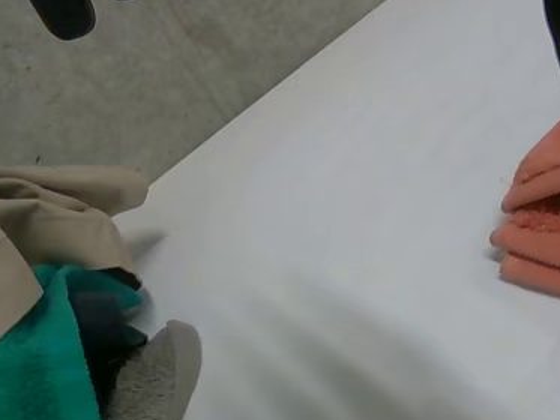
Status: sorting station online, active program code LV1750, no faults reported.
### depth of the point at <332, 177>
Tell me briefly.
Approximately 0.445 meters.

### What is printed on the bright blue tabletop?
The tabletop isn't bright blue; it is white and has no visible print.

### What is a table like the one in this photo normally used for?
It is used for holding things on a flat surface while people work or sort them.

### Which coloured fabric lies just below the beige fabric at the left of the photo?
A green fabric lies just below the beige one.

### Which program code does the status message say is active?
LV1750

